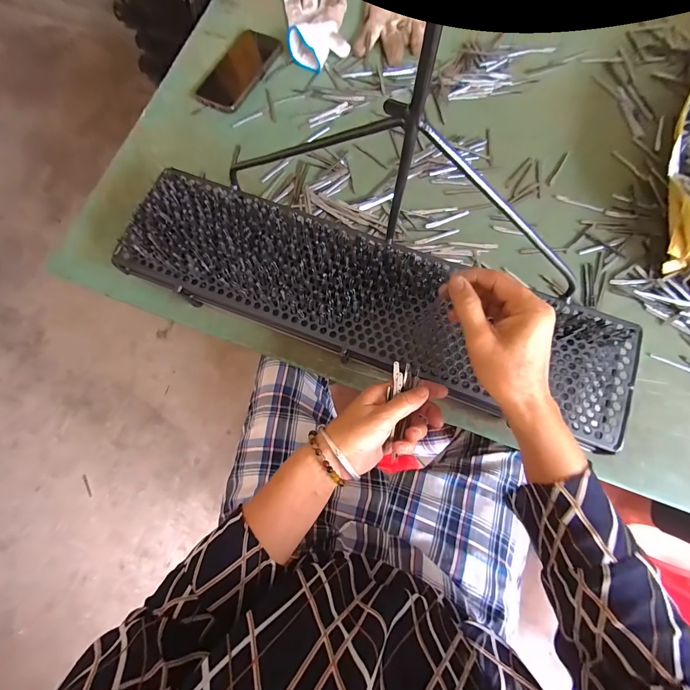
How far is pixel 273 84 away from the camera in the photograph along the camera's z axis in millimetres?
537

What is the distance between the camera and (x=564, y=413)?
0.34 metres

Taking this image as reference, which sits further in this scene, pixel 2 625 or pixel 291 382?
pixel 2 625

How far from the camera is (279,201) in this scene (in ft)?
1.56

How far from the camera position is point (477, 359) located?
0.26 metres

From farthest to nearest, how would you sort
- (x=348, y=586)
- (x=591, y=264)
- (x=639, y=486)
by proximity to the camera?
(x=591, y=264), (x=639, y=486), (x=348, y=586)

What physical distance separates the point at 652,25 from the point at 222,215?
784 mm

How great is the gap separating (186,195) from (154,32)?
1.40 metres

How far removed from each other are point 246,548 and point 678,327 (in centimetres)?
58.1

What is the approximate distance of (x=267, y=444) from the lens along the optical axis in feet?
1.48

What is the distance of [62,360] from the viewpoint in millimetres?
1100

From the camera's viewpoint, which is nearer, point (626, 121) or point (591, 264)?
point (591, 264)

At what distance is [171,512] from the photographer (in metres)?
0.97

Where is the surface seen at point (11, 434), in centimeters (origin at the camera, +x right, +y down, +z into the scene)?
(-112.1, 30.3, 108.7)

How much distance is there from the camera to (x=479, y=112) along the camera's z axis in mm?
516

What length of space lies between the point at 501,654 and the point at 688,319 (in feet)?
1.50

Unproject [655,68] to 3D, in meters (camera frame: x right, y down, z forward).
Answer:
(0.502, -0.448, 0.523)

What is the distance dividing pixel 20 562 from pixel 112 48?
1847 mm

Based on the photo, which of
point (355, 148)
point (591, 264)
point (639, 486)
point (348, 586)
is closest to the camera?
point (348, 586)

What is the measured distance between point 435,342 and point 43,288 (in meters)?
1.39

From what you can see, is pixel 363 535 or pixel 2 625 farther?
pixel 2 625

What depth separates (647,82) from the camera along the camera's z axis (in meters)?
0.52

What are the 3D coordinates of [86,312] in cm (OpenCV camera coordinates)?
(-88.1, -11.1, 110.0)
